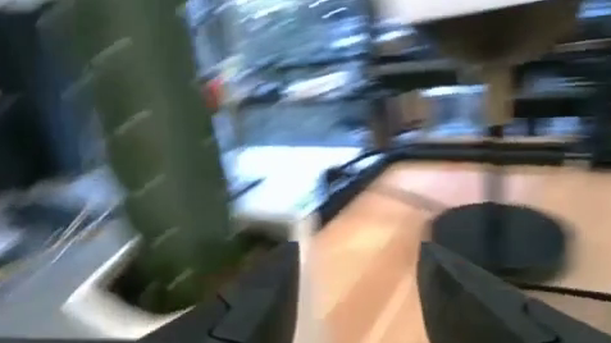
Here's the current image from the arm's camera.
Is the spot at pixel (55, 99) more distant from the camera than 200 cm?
yes
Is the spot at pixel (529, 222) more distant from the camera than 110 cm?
no
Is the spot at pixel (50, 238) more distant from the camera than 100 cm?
yes
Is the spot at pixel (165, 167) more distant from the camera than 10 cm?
yes
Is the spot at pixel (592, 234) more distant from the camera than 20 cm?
yes
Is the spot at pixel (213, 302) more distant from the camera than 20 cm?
no
